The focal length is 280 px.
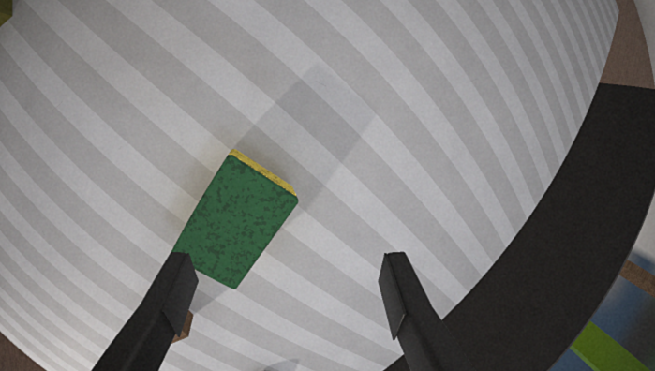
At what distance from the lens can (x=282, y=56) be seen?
0.197 meters

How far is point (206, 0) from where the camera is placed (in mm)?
170

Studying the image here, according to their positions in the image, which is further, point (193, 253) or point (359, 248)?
point (359, 248)

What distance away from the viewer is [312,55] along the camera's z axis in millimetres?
202

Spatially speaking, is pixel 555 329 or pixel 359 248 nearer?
pixel 359 248

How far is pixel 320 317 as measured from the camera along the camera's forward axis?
27.1 cm

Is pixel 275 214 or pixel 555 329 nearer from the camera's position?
pixel 275 214

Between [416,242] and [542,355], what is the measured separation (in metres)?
0.375

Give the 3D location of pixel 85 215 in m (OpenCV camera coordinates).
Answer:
(-0.218, 0.026, 0.185)

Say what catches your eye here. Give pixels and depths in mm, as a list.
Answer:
- sponge [235,219]: 186 mm

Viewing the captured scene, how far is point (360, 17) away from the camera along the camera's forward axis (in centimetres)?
20.2

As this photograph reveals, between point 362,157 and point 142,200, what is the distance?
0.190m

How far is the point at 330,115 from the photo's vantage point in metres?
0.219

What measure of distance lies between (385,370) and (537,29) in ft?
2.319

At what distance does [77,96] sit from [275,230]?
205 millimetres

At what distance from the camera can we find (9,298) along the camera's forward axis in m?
0.169

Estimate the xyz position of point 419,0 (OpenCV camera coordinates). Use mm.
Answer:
(86, -168, 208)

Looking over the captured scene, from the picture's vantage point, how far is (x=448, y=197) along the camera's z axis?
268mm
